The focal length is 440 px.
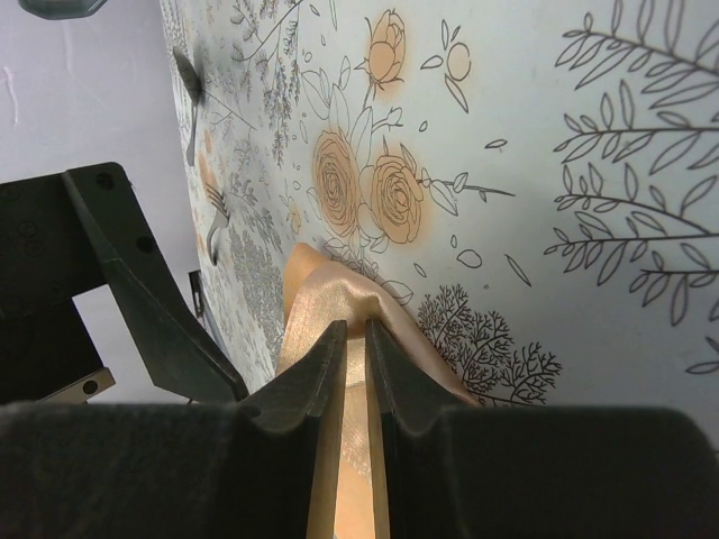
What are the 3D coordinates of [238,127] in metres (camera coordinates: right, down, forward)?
(-0.072, -0.088, 0.262)

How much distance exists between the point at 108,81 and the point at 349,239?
1.418 ft

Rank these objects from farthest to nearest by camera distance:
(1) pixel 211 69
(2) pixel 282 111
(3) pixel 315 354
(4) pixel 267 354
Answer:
(4) pixel 267 354
(1) pixel 211 69
(2) pixel 282 111
(3) pixel 315 354

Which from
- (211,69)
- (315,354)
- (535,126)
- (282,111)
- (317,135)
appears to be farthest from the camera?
(211,69)

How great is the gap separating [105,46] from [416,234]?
0.466 metres

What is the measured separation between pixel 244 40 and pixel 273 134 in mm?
52

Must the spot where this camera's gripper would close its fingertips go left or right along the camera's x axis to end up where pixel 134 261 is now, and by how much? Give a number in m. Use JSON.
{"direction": "left", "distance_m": 0.089}

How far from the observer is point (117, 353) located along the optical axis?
66.8cm

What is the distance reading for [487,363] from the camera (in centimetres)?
11.0

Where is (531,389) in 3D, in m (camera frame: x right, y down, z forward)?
(0.038, 0.026, 0.098)

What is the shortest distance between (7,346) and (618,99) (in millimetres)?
219

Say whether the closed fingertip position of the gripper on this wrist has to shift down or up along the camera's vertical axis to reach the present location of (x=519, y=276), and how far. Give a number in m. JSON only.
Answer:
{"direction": "up", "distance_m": 0.019}

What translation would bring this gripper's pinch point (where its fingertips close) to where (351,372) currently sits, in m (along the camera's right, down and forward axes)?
(-0.002, 0.018, 0.017)

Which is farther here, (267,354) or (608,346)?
(267,354)

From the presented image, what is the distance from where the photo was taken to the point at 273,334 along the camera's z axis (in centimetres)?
30.4

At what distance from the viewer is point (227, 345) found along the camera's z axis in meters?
0.535

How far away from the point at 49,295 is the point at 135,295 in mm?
36

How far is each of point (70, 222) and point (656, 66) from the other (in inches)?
8.12

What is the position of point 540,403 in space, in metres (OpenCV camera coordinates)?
(0.040, 0.028, 0.097)

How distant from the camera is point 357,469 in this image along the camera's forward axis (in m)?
0.190

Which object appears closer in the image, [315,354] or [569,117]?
[569,117]

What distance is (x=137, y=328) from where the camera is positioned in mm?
186

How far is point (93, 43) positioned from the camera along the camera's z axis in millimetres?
430

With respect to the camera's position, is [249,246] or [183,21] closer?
[249,246]

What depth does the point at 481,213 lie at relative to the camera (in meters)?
0.100

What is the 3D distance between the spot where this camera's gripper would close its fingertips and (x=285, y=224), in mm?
95

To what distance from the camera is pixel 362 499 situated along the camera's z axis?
198mm
